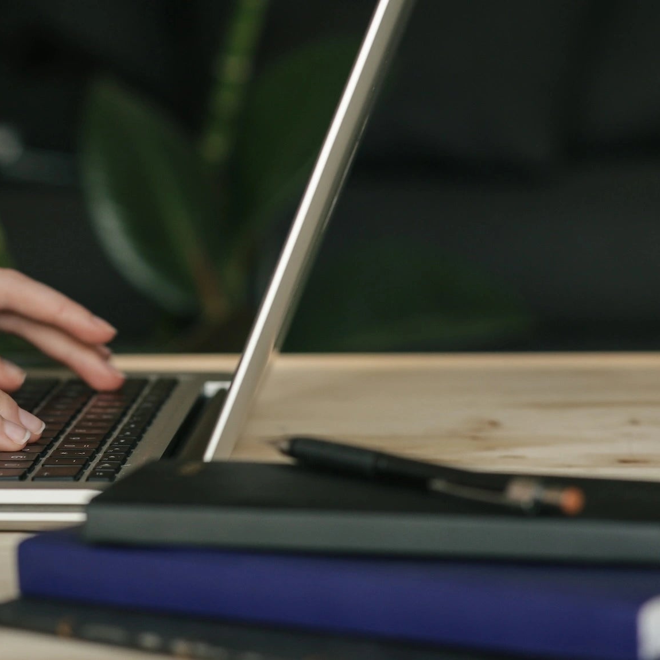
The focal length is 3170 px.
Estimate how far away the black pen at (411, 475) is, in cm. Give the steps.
Edge pixels: (278, 449), (584, 506)
True size across the line of sight ≈ 10.5 cm
Apparent size = √((584 - 278)² + (506 - 449)²) = 311 px
Distance = focal length × true size / apparent size = 3170 × 10.5 / 311 = 107.0 cm
